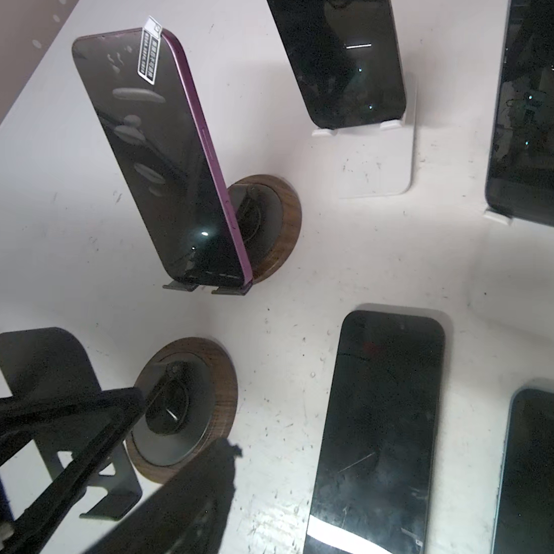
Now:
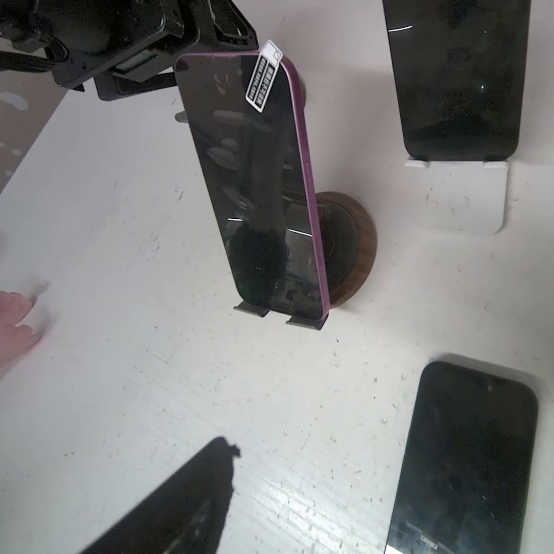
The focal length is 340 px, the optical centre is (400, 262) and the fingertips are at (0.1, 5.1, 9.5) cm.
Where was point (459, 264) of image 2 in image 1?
[376, 224]
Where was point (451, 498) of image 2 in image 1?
[372, 430]
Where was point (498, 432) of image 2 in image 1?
[410, 365]
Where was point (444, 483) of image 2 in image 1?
[364, 418]
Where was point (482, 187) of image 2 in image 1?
[392, 152]
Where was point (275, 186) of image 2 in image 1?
[180, 157]
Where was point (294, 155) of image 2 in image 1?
[189, 121]
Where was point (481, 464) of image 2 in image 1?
[397, 396]
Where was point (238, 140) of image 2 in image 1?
[139, 115]
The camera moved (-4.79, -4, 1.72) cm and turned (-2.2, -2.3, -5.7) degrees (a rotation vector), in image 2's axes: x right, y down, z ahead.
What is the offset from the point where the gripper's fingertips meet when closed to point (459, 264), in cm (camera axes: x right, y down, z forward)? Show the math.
In image 1: (376, 224)
Lens distortion: small
With the camera's turn undone = (376, 224) rotated by (2.2, 2.3, 5.7) degrees = (394, 209)
Parallax in x = 394 − 459 = -65 px
Pixels from centre = 394 − 400 = -6 px
Depth = (focal length × move right − pixels from centre × move ahead) ÷ parallax = (340 × (-4.79) − (-6) × 1.72) ÷ (-65) = (-1628.6 − (-10.32)) ÷ (-65) = -1618.28 ÷ (-65) = 24.9 cm
Right of the camera = (x − centre x) × depth ÷ focal length = (459 − 400) × 24.9 ÷ 340 = 4.3 cm
Down from the camera = (y − centre y) × depth ÷ focal length = (264 − 262) × 24.9 ÷ 340 = 0.1 cm
Offset = (right, down, depth) − fingertips = (4.3, 0.1, 24.9) − (0.1, 5.1, 9.5) = (4.2, -5.0, 15.4) cm
Would the fingertips close on that exact spot? no
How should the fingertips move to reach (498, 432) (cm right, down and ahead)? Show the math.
In image 1: (410, 365)
Lens distortion: small
With the camera's turn undone = (410, 365) rotated by (2.2, 2.3, 5.7) degrees = (414, 352)
Parallax in x = 414 − 498 = -84 px
Pixels from centre = 414 − 400 = 14 px
Depth = (focal length × move right − pixels from centre × move ahead) ÷ parallax = (340 × (-4.79) − 14 × 1.72) ÷ (-84) = (-1628.6 − 24.08) ÷ (-84) = -1652.68 ÷ (-84) = 19.7 cm
Right of the camera ≈ 5.7 cm
Down from the camera ≈ 9.2 cm
Offset = (right, down, depth) − fingertips = (5.7, 9.2, 19.7) − (0.1, 5.1, 9.5) = (5.6, 4.1, 10.2) cm
Would the fingertips close on that exact spot? no
